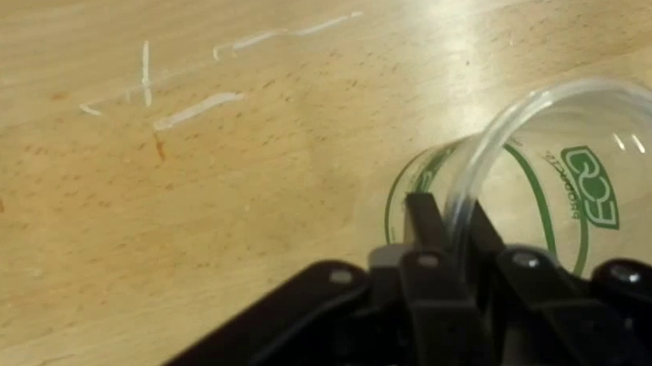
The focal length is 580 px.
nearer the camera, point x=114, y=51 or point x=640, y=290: Point x=640, y=290
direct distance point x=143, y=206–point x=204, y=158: 3 cm
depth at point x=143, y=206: 26 cm
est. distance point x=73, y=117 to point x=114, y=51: 3 cm
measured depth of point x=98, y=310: 25 cm
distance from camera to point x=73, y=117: 25 cm
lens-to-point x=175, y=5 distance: 27 cm
